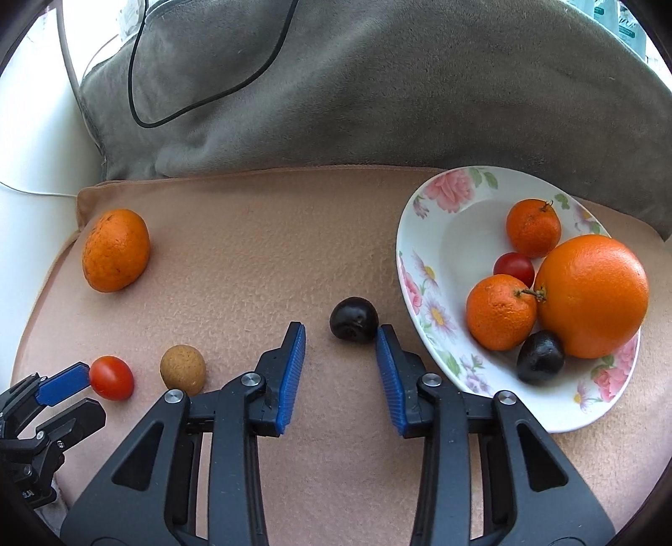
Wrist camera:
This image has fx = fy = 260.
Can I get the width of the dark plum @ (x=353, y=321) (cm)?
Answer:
2.3cm
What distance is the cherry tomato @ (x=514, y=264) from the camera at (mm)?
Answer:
116mm
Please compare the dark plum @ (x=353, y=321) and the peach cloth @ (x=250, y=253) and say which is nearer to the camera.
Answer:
The dark plum
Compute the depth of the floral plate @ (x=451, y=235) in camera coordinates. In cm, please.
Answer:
14.5cm
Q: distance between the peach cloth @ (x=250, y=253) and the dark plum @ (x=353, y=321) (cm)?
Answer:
9.2cm
